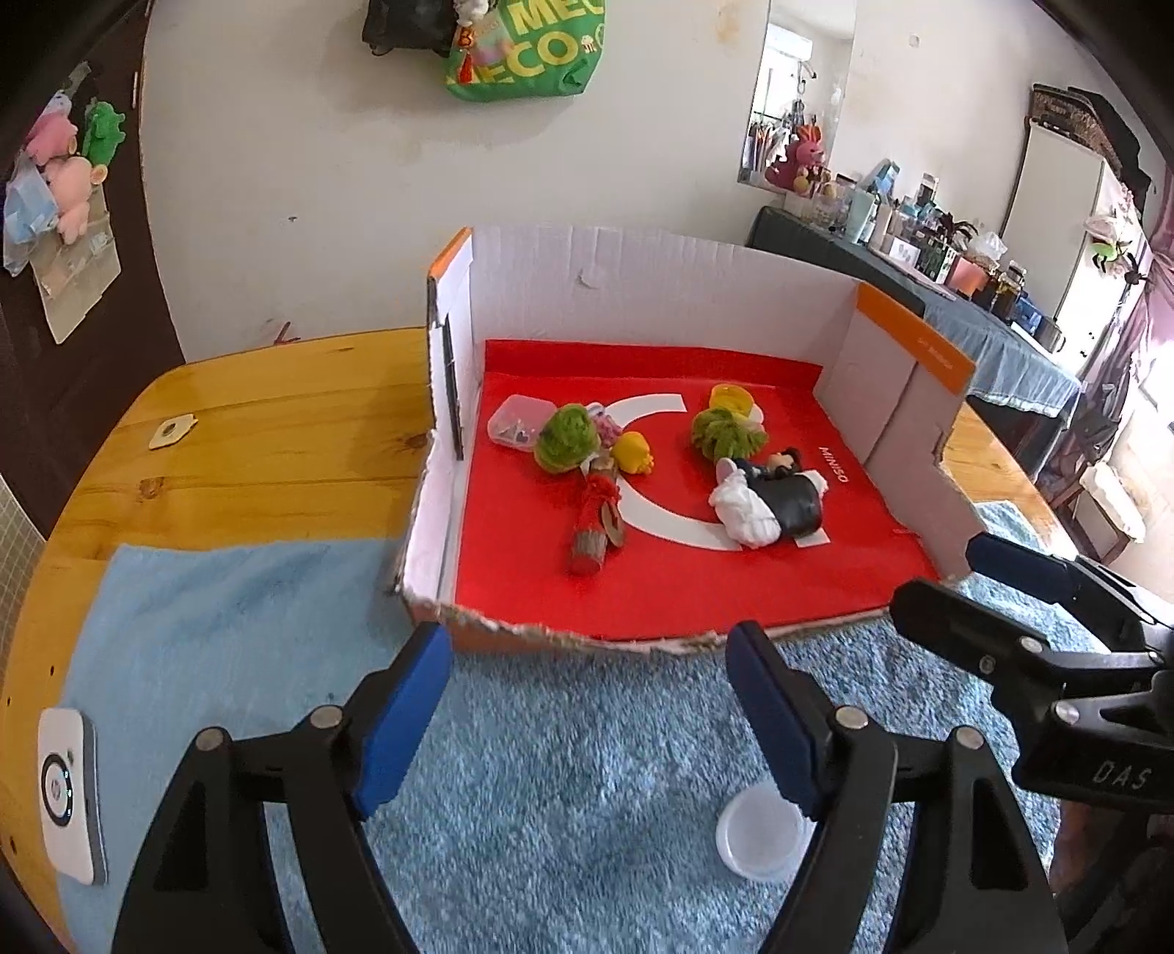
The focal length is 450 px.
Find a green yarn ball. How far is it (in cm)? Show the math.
Position in the image: (569, 439)
Endpoints: (539, 463), (590, 419)
Size in pixels = sqrt((590 - 539)^2 + (463 - 419)^2) = 67 px
Physical size ≈ 3.5 cm
Distance = focal length * physical size / size in pixels = 450 * 3.5 / 67 = 23.5 cm
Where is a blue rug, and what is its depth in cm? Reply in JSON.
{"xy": [552, 816], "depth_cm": 13.1}
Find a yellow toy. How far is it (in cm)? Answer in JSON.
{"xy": [633, 455], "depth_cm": 23.6}
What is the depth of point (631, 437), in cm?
23.8
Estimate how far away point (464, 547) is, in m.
0.201
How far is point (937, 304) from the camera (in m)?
0.638
